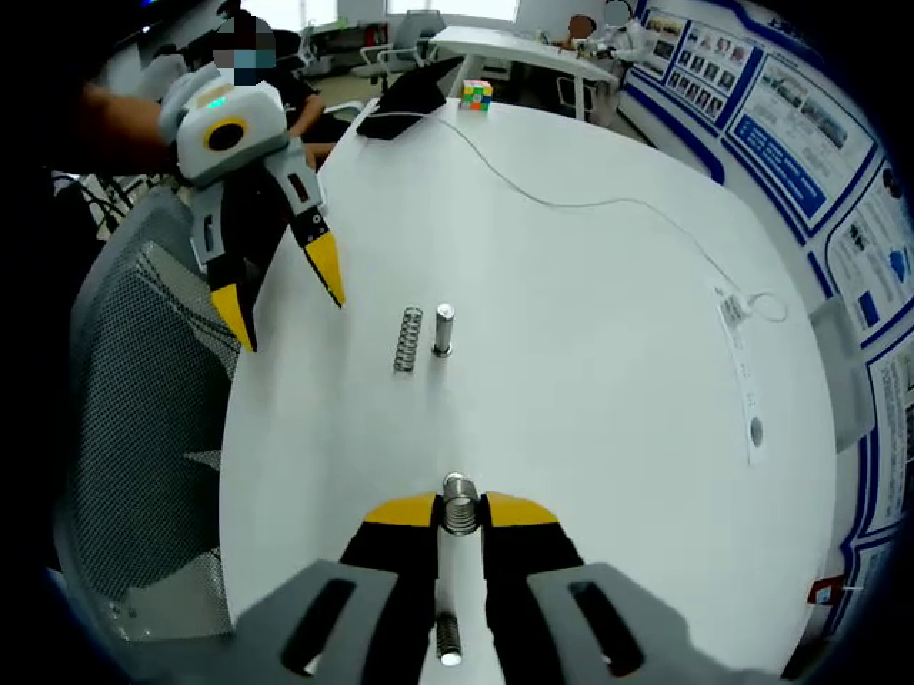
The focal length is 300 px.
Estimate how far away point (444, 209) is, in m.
0.312
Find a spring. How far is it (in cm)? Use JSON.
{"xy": [404, 360], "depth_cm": 23.0}
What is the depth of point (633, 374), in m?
0.252
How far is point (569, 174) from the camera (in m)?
0.376
